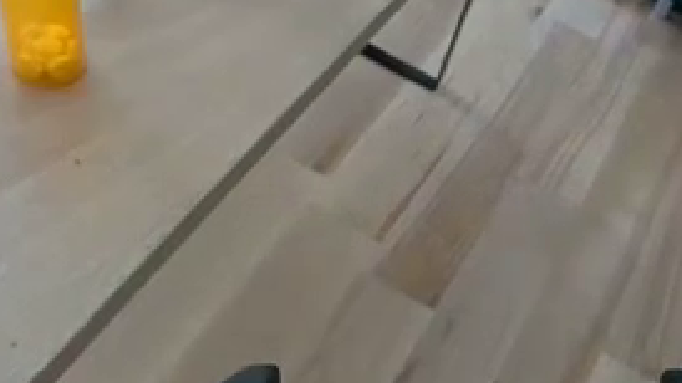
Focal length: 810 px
What is the true 3D distance from the surface at (479, 259) to the surface at (327, 264)? A rough figure will do.
3 inches
If I'm looking through this camera, how far away is the surface at (327, 264)? A rough figure will do.
17 inches
From this vantage point, how far off is the surface at (586, 145)? A rough figure will do.
20 inches
What's the distance from my viewpoint to the surface at (536, 73)? A rough figure will do.
22 inches
Has the surface at (479, 259) got more than 26 inches of space between it and the camera? Write 1 for yes and 0 for no.
0
